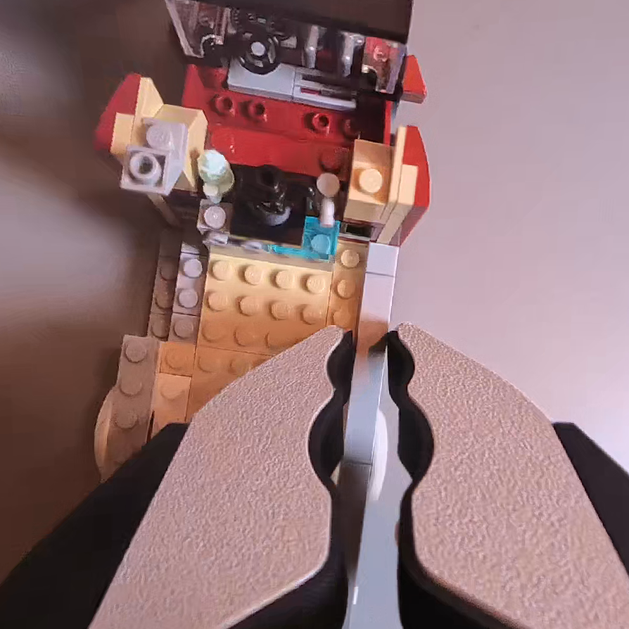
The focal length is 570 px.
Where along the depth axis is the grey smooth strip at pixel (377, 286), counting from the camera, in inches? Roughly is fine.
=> About 6 inches from the camera.
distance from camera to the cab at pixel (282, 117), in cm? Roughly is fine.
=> It's roughly 15 centimeters from the lens.
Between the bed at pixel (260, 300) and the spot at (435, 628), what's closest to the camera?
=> The spot at (435, 628) is nearer.
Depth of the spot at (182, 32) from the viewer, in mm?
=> 133 millimeters.
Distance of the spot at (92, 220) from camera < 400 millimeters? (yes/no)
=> Yes
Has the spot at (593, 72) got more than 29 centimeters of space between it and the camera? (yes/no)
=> No
